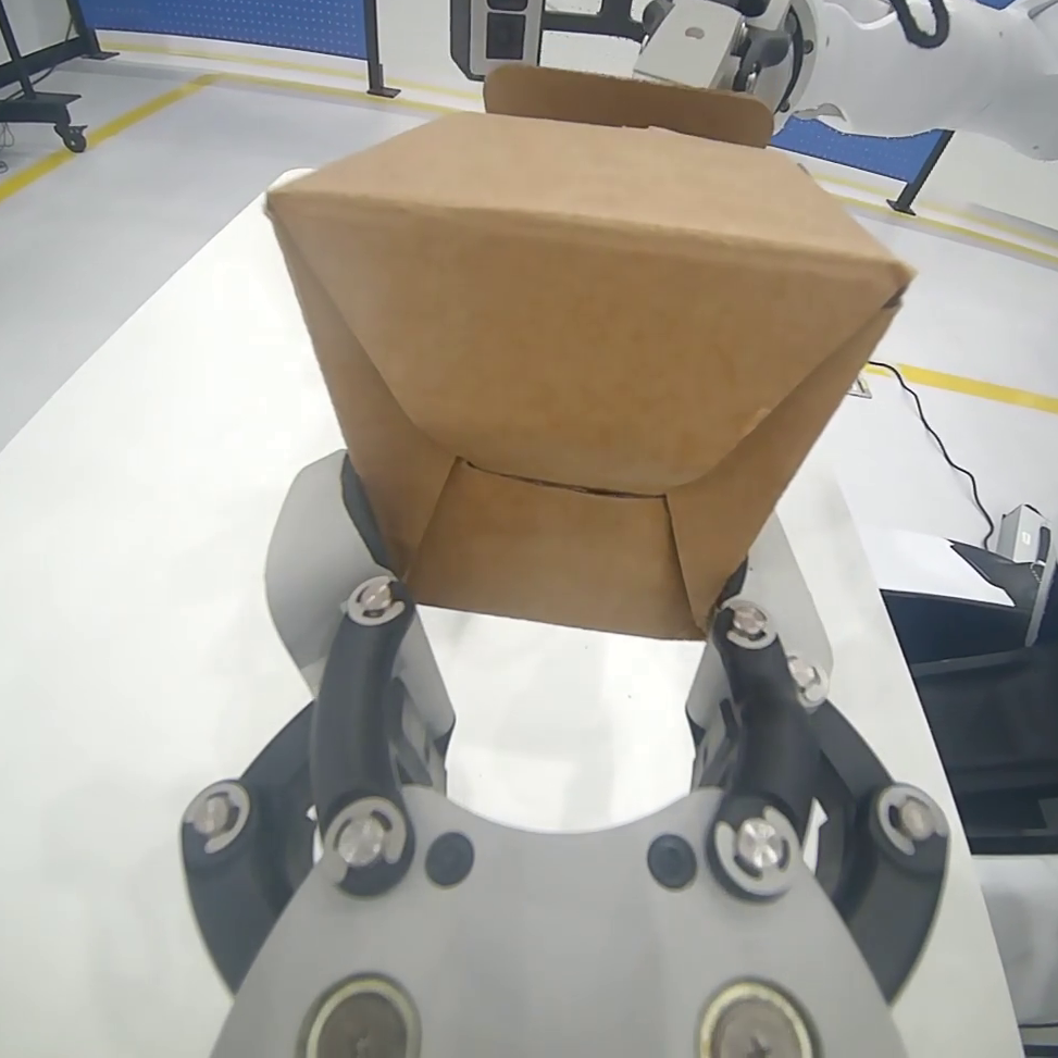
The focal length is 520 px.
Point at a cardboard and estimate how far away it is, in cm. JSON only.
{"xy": [589, 341], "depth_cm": 6.8}
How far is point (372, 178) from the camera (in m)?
0.06
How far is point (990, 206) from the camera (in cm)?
284.5
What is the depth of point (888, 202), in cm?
283.2
